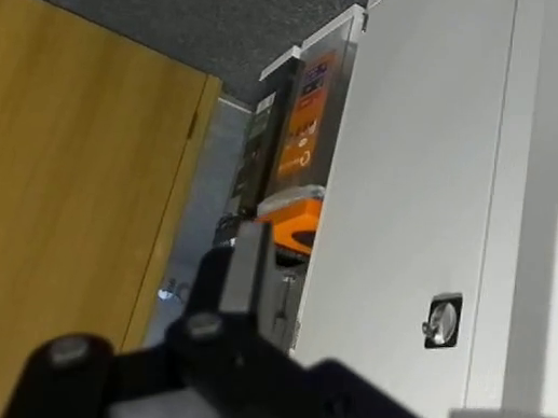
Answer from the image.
For this image, determine the depth of the surface at <219, 66>.
2.66 m

is the surface at <284, 125> further away than 1 m from cam
Yes or no?
yes

How distant is the surface at <490, 232> from the surface at <219, 66>?
1.62 m

The surface at <366, 10> vs the surface at <490, 232>, which is nearer the lens?
the surface at <490, 232>

Quick one: depth of the surface at <124, 77>?
2.60 m

The surface at <276, 135> and the surface at <512, 29>: which of them is farther from the lens?
the surface at <276, 135>

